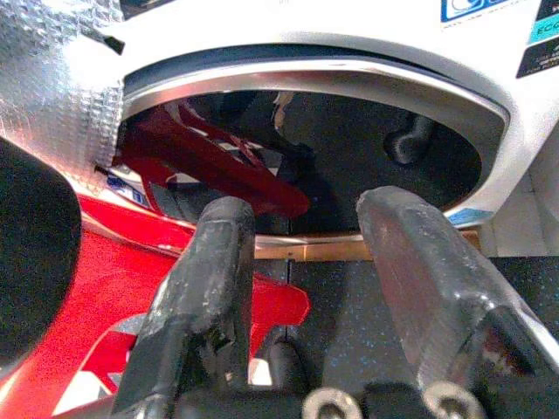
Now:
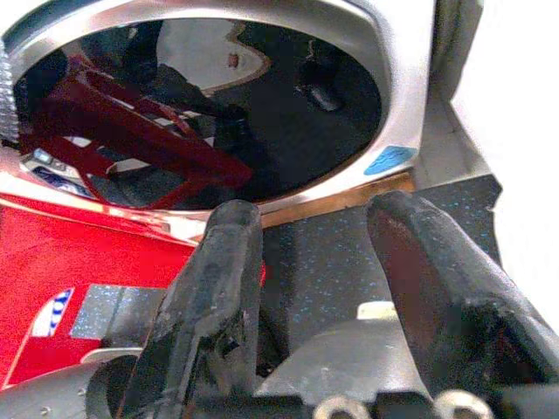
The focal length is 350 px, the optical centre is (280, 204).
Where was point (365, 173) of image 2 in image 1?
hidden
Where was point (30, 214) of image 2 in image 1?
[106, 240]
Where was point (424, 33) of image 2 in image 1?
[547, 127]
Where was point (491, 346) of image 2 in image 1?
on the gripper
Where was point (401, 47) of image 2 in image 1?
[515, 137]
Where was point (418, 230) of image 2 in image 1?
on the gripper
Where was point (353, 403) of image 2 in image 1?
on the gripper
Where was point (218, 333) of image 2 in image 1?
on the gripper
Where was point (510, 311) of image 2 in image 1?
on the gripper
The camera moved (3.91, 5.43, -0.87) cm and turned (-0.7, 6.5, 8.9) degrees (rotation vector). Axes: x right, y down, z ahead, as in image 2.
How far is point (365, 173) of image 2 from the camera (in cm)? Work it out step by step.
Match in image 1: hidden, so can't triangulate
Depth by eye ≈ 60.6 cm
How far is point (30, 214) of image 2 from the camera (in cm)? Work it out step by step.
Match in image 1: (106, 240)
Lens distortion: small
Without the rotation = (106, 240) rotated by (0.7, -6.5, -8.9) degrees = (62, 269)
Parallax in y = 269 - 214 = 55 px
Pixels from centre = 269 - 204 = 65 px
Depth = (focal length * move down - pixels from centre * move ahead) / parallax = (350 * 5.43 - 65 * (-0.87)) / 55 = (1900.5 - (-56.55)) / 55 = 1957.05 / 55 = 35.6 cm
